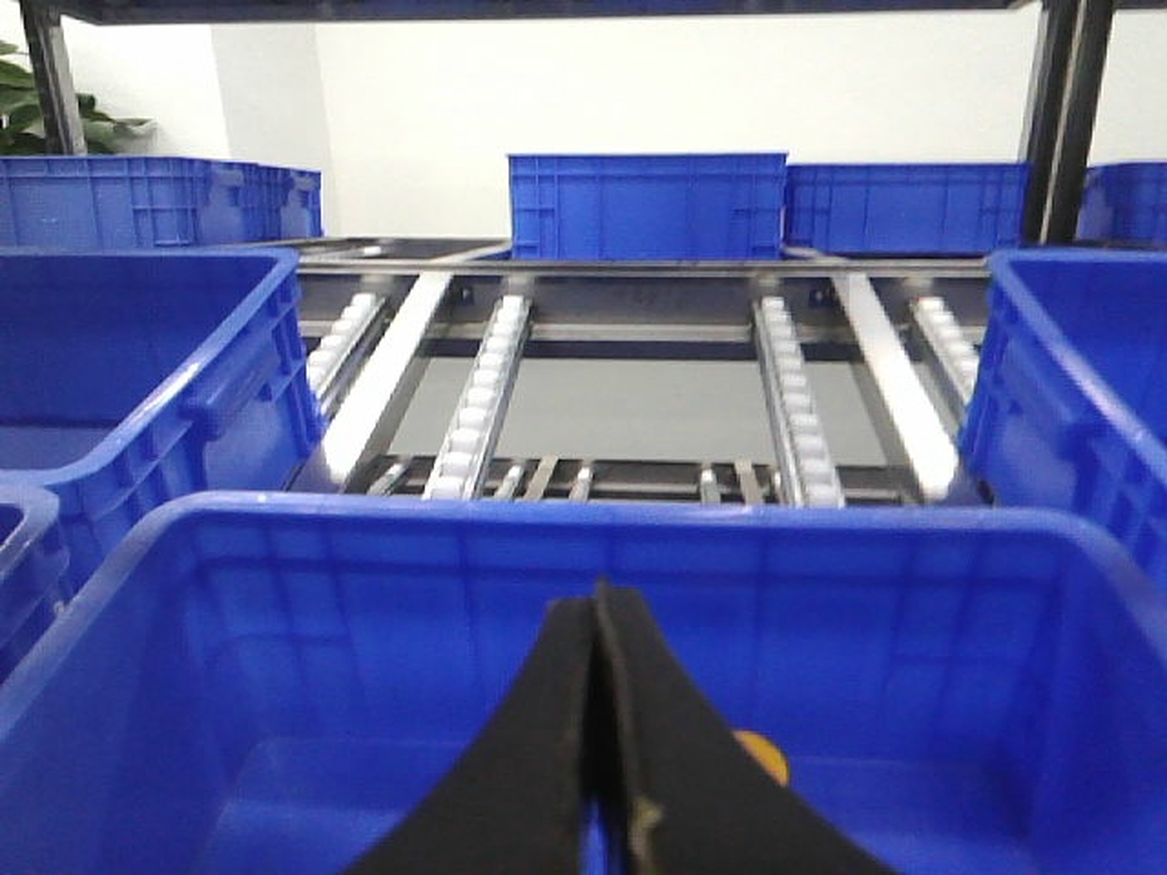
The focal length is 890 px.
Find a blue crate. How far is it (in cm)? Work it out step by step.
Position in the image: (580, 208)
Edges: (513, 208), (781, 206)
Size in the image = √((781 − 513)² + (208 − 206)²) = 268 px
Actual size ≈ 38.8 cm
Distance from the camera = focal length × actual size ÷ size in the image = 890 × 38.8 ÷ 268 = 128.9 cm
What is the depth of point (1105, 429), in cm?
46.8
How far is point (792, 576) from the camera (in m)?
0.405
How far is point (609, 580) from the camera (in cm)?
41.4
